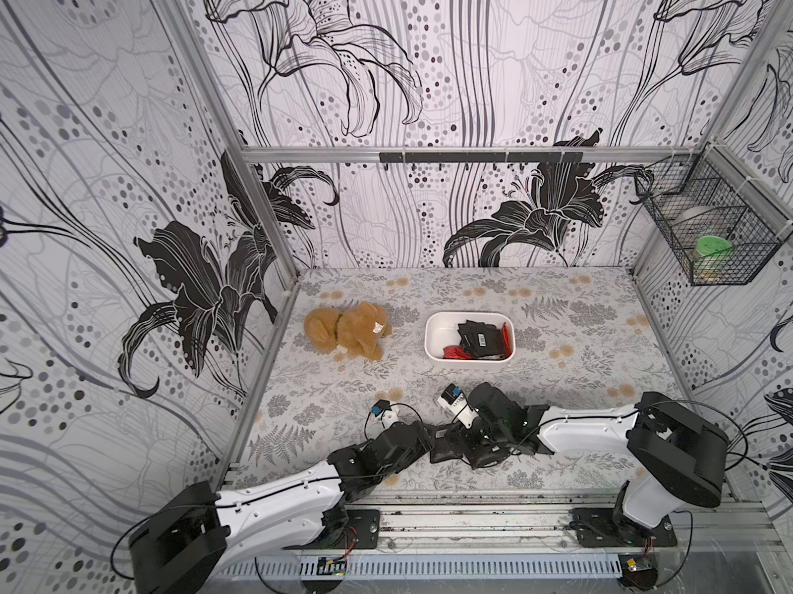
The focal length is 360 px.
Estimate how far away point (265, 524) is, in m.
0.491
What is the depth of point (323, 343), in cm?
98.6
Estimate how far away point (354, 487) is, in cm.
59.1
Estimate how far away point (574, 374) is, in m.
0.986
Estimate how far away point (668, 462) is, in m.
0.445
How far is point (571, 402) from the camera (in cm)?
93.8
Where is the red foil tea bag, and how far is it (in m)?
(449, 351), 1.002 m
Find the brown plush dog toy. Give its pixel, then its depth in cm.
(361, 330), 94.3 cm
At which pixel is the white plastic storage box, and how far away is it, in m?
(440, 328), 1.067 m
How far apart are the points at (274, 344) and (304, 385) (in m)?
0.212
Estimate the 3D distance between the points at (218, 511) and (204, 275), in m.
0.560
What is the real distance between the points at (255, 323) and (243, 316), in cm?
6.9
